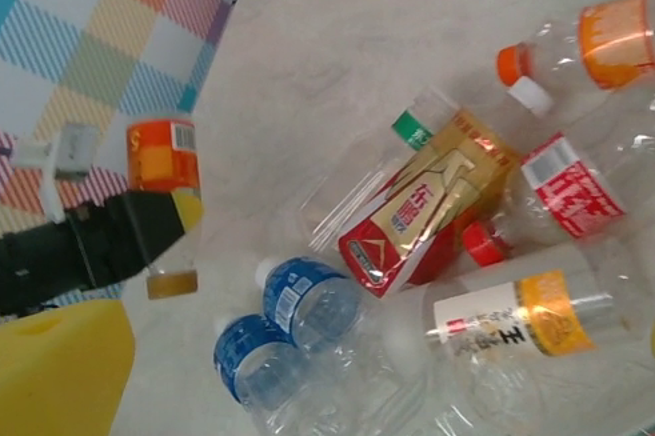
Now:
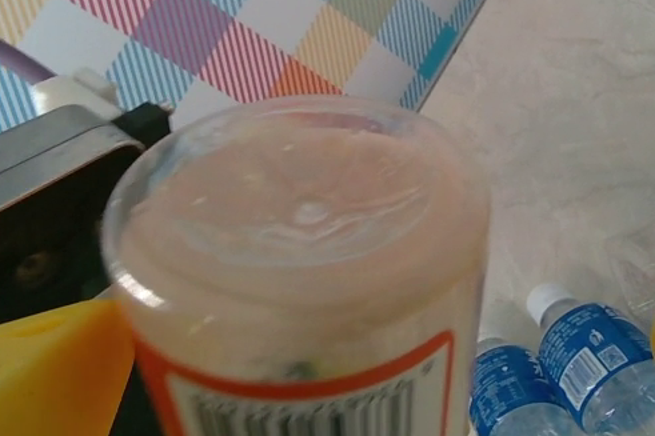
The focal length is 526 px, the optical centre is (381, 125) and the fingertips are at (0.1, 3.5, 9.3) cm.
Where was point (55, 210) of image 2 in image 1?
out of view
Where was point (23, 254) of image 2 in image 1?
out of view
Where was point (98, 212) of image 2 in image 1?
out of view
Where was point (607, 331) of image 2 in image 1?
[300, 270]
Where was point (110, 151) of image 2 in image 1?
out of view
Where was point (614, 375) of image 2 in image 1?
[304, 296]
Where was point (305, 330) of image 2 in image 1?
out of view
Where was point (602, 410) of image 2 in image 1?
[299, 323]
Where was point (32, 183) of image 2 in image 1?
out of view
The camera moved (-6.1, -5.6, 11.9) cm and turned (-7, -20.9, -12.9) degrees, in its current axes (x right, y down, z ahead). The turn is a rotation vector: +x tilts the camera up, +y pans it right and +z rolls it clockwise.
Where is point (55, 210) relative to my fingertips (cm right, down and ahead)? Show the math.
Same point in image 1: out of view, so can't triangulate
Depth by eye ~ 11.6 cm
Right of the camera = (x - centre x) * depth / focal length = (55 - 381) * 11.6 / 526 = -7.2 cm
Down from the camera = (y - centre y) * depth / focal length = (210 - 125) * 11.6 / 526 = 1.9 cm
From the fingertips = (right, down, depth) - fingertips = (-7.2, 1.9, 11.6) - (0.1, 3.5, 9.3) = (-7.3, -1.6, 2.3) cm
Between the fingers? no
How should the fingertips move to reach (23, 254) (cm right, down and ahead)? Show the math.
Same point in image 1: out of view, so can't triangulate
Depth by eye ~ 11.7 cm
Right of the camera = (x - centre x) * depth / focal length = (23 - 381) * 11.7 / 526 = -8.0 cm
Down from the camera = (y - centre y) * depth / focal length = (254 - 125) * 11.7 / 526 = 2.9 cm
From the fingertips = (right, down, depth) - fingertips = (-8.0, 2.9, 11.7) - (0.1, 3.5, 9.3) = (-8.1, -0.6, 2.4) cm
Between the fingers? no
